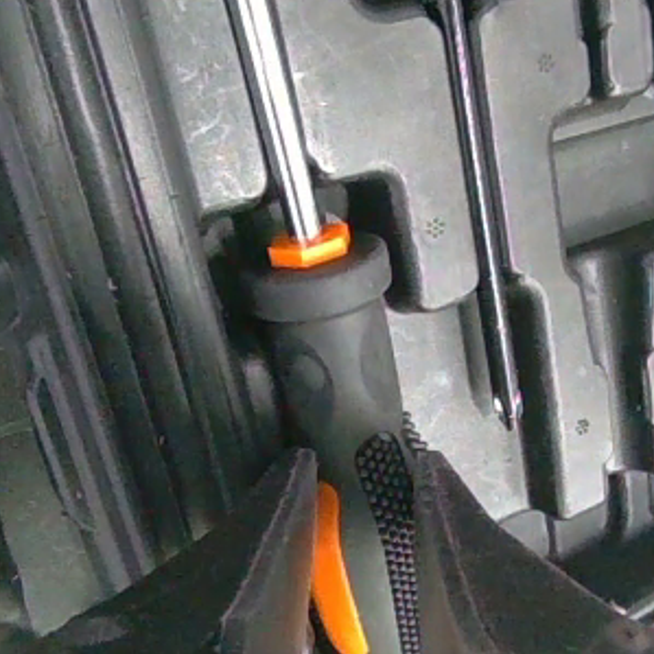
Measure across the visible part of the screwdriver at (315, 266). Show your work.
Physical size ~ 2.2 cm
Edge pixels: (248, 275), (387, 258)
Apparent size = sqrt((387 - 248)**2 + (275 - 258)**2) = 140 px
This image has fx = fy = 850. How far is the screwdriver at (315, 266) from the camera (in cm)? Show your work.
Depth = focal length * physical size / apparent size = 850 * 2.2 / 140 = 13.4 cm
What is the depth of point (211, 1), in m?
0.122
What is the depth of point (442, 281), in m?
0.152
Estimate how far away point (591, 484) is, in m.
0.181
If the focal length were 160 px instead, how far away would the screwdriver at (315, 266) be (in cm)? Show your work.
Depth = focal length * physical size / apparent size = 160 * 2.2 / 140 = 2.5 cm
